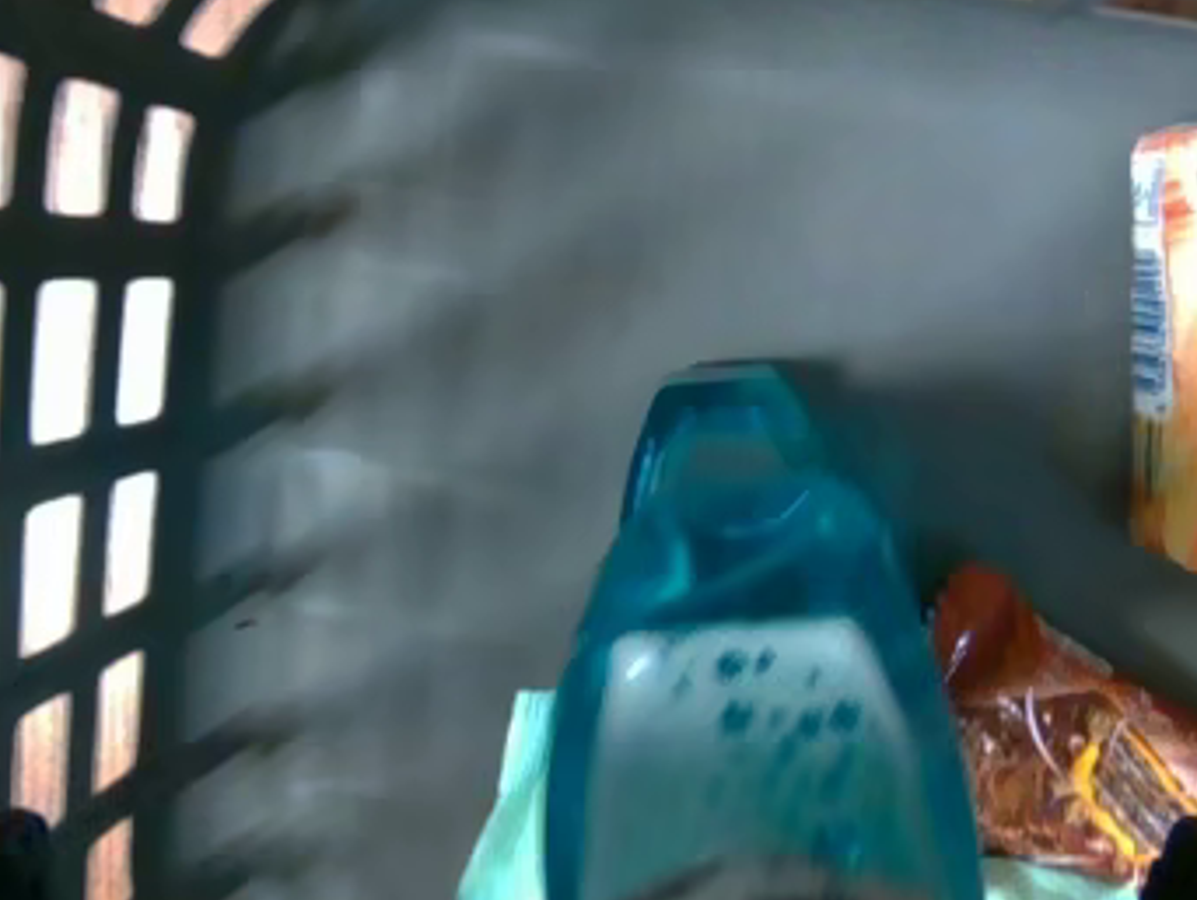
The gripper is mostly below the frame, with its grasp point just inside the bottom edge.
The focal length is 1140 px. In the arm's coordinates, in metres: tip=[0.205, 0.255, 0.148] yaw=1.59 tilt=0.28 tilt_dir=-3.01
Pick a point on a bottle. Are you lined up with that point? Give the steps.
Bottle: pixel (750, 716)
Where the gripper would land: (581, 880)
Error right in the picture ≈ 0.013 m
Error up in the picture ≈ 0.016 m
Picture right, in the arm's axes = (cos(yaw), sin(yaw)) = (cos(1.59), sin(1.59)) = (-0.019, 1.000)
Picture up, in the arm's axes = (-sin(yaw), cos(yaw)) = (-1.000, -0.019)
Move = error right · picture right + error up · picture up = 0.013 · (-0.019, 1.000) + 0.016 · (-1.000, -0.019) = (-0.016, 0.013) m
Goal = tip + move = (0.205, 0.255) + (-0.016, 0.013) = (0.189, 0.268) m
Length of the move = √((-0.016)² + 0.013²) = 0.021 m
Lined up (within 0.02 m)? 0.021 ≥ 0.02, so no
